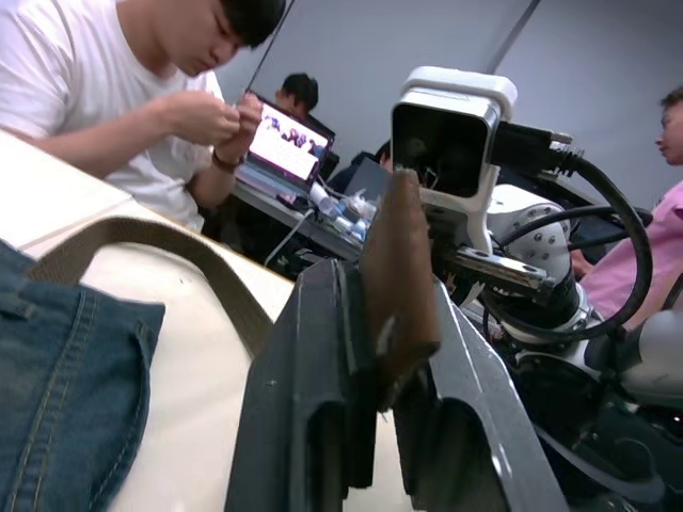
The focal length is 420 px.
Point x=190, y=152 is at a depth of 870mm.
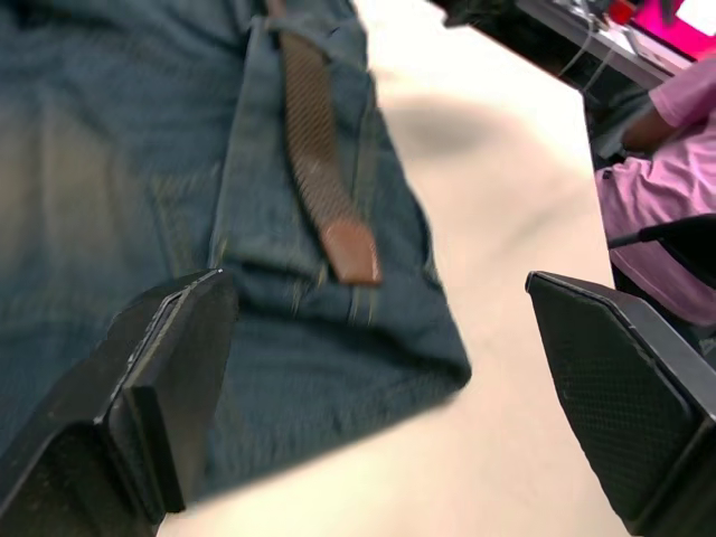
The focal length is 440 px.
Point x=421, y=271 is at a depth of 260mm.
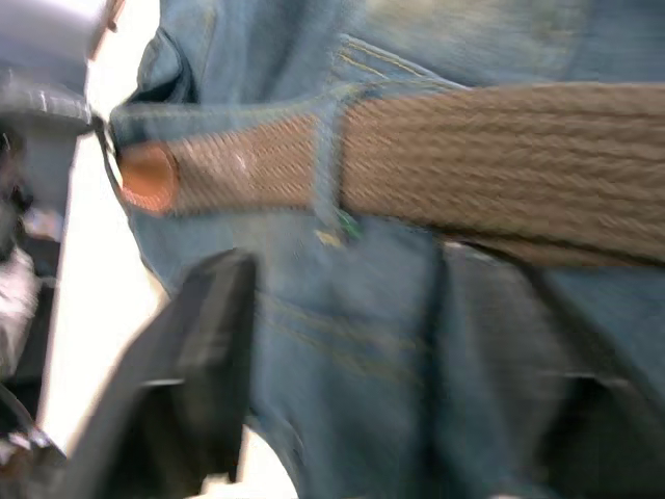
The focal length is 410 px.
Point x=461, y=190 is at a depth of 99mm.
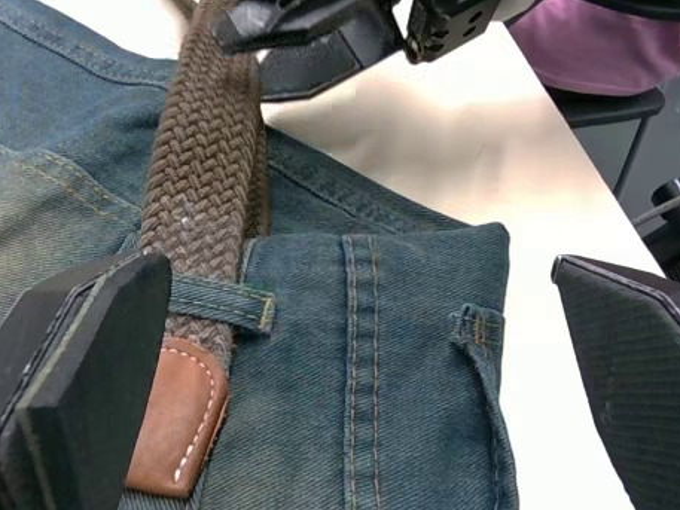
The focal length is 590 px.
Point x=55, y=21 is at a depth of 299mm.
